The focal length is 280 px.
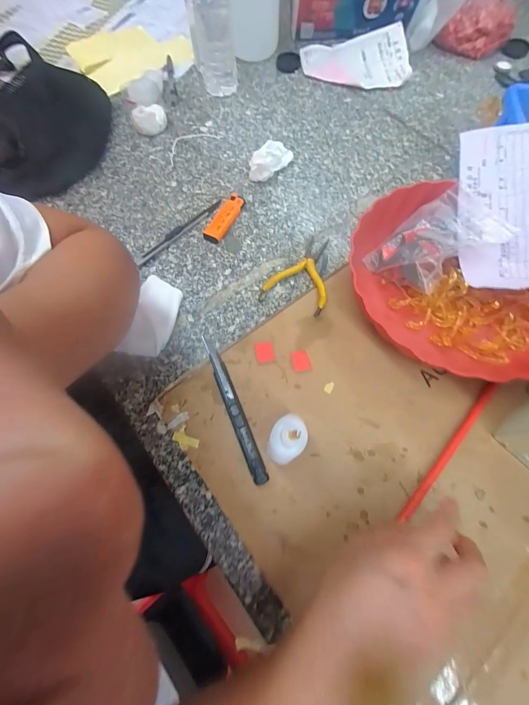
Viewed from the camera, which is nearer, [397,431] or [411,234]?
[397,431]

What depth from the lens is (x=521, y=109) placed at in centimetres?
39.3

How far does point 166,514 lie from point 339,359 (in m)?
0.30

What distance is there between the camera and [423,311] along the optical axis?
1.049 ft

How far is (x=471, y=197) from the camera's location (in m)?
0.33

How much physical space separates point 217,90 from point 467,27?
463 millimetres

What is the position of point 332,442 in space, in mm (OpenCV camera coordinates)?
(68, 90, 280)

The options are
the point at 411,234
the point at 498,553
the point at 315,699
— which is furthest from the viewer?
the point at 411,234

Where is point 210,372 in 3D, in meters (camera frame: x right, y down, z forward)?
(-0.058, 0.022, 0.305)

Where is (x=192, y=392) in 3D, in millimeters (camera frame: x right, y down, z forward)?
(-76, 42, 297)

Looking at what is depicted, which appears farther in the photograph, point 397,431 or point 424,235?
point 424,235

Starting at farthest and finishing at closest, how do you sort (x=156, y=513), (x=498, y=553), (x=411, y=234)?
(x=156, y=513), (x=411, y=234), (x=498, y=553)

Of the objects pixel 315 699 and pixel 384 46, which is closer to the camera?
pixel 315 699

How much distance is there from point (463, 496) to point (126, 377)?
0.36 meters

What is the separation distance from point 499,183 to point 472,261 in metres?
0.11

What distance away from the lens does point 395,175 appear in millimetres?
422

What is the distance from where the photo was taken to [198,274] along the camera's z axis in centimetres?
36.0

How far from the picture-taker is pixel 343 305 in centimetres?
33.5

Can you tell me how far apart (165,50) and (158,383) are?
0.67 metres

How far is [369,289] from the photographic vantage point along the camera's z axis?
0.34m

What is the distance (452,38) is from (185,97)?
502 millimetres

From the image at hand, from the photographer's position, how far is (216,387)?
0.980 feet

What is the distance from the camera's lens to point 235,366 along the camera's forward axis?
0.30 meters
